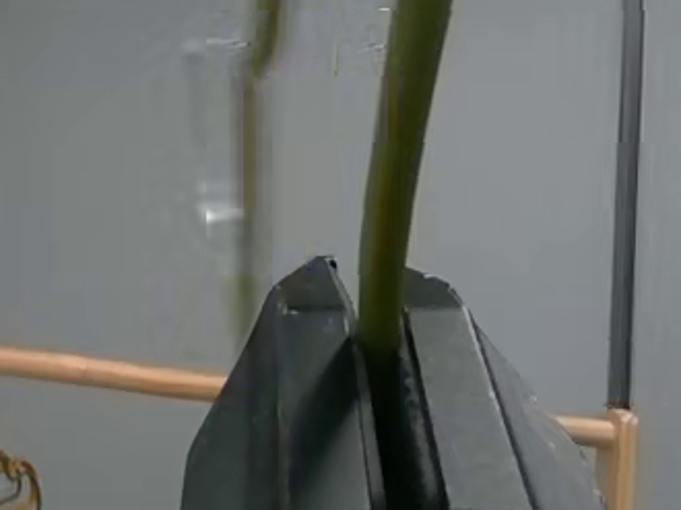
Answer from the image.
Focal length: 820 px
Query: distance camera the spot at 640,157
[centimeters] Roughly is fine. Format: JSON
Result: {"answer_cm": 133}
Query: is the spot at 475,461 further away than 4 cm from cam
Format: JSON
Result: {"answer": true}
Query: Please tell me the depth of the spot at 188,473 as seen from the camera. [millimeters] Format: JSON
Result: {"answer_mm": 69}
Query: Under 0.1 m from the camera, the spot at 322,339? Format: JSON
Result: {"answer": true}
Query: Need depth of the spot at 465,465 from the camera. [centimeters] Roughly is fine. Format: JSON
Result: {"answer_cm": 7}
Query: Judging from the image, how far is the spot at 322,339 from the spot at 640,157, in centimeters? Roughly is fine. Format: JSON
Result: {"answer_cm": 135}
